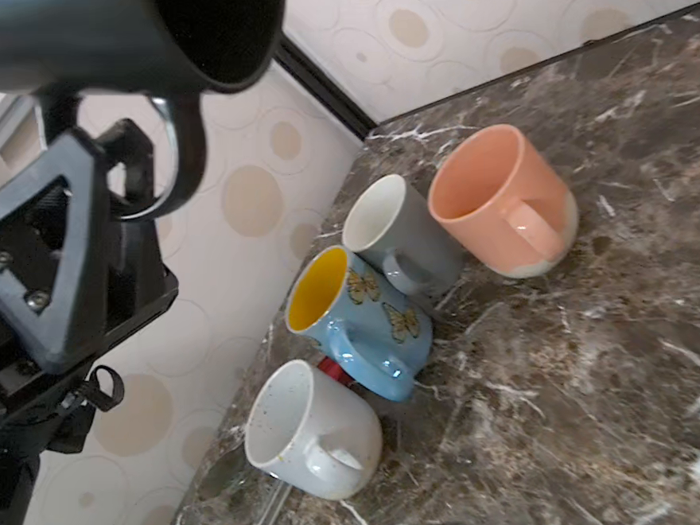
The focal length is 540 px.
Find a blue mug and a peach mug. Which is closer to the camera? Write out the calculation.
Blue mug: at (360, 322), depth ≈ 44.3 cm
Peach mug: at (501, 203), depth ≈ 38.1 cm
Compare the depths: 38.1 < 44.3
Closer to the camera: peach mug
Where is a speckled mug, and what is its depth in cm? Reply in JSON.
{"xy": [313, 429], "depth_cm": 41.9}
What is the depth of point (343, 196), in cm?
82.3
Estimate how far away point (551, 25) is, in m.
0.60
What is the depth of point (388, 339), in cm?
46.0
